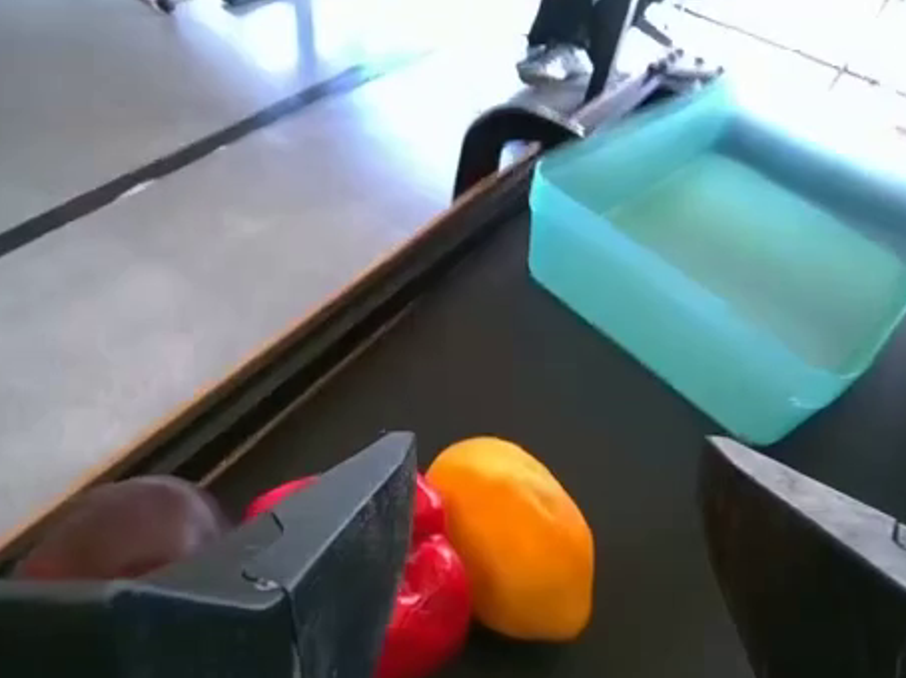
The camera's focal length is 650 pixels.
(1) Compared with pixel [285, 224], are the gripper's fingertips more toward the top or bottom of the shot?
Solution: Bottom.
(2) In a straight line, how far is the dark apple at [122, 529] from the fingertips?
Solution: 0.141 m.
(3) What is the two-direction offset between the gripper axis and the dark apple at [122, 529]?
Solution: 0.115 m left and 0.056 m down.
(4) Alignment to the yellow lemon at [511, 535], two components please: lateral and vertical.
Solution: 0.002 m left and 0.076 m down.
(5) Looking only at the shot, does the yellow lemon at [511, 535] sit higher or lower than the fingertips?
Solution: Lower.
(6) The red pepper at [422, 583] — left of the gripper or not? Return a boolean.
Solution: True
